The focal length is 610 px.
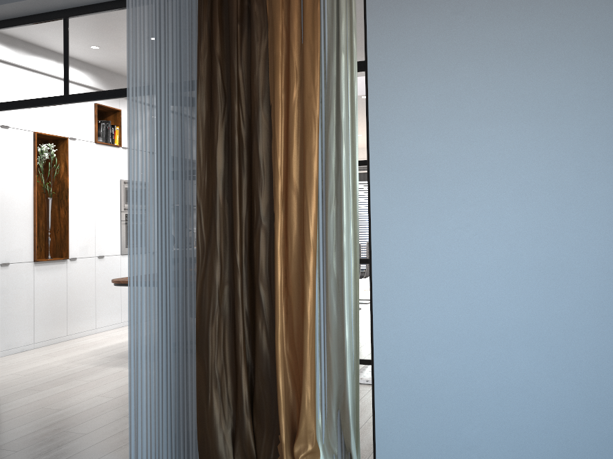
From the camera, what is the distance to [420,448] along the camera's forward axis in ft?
9.42

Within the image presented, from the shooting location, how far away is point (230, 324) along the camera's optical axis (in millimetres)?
3070

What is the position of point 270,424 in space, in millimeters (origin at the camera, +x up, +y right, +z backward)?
(-947, -176, -2997)

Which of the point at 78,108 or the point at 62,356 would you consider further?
the point at 78,108

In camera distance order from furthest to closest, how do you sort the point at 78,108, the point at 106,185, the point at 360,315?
the point at 106,185 > the point at 78,108 > the point at 360,315

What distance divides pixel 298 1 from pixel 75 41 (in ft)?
5.48

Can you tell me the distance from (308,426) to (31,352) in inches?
188

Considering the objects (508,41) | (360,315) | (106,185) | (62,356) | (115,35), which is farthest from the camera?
(106,185)

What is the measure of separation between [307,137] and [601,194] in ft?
4.39

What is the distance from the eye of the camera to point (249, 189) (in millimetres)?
3089

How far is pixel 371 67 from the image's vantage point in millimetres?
2933

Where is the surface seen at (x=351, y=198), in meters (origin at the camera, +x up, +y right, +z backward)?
(0.15, 0.22, -2.92)

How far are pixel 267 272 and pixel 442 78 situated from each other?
125 centimetres

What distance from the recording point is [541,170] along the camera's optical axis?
8.72ft

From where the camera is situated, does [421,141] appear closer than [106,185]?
Yes

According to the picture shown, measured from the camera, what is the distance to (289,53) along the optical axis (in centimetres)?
299

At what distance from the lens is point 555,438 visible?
8.71 ft

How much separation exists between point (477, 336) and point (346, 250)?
0.71m

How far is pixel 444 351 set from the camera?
282 centimetres

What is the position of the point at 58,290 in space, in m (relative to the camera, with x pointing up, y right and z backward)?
(-0.70, -2.85, -7.13)

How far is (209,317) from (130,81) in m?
1.40

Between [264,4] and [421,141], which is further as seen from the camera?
[264,4]

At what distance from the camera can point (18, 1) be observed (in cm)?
374
